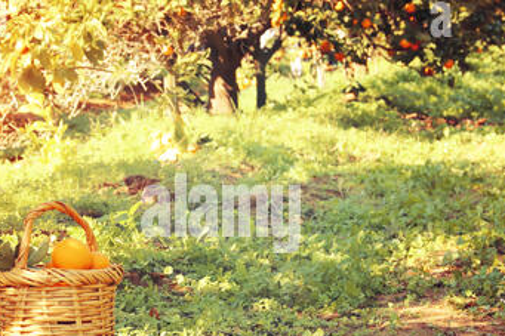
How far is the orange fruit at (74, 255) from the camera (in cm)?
643.2
